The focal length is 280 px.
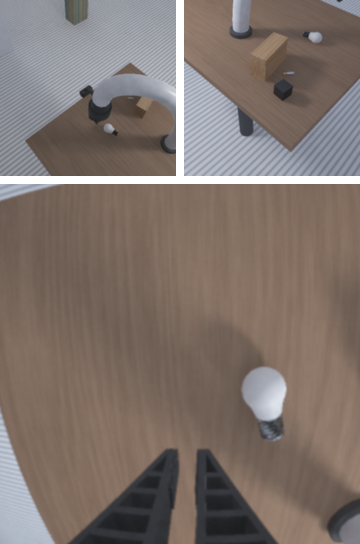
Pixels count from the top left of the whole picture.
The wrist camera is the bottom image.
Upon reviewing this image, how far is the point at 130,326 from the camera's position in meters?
0.273

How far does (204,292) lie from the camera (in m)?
0.258

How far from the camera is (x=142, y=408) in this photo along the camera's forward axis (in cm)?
29.9

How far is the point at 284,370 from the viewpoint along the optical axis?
0.899 ft

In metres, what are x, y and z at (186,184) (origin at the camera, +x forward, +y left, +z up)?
(0.228, -0.003, 0.170)

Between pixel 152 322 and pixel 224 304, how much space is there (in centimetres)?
7.3

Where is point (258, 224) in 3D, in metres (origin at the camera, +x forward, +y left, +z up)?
(0.234, -0.073, 0.132)

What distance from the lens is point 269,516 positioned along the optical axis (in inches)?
13.29

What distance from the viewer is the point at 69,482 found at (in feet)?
1.129

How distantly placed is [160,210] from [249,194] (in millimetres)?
87

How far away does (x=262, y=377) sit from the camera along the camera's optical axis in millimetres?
243

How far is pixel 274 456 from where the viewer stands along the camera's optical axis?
0.306 meters
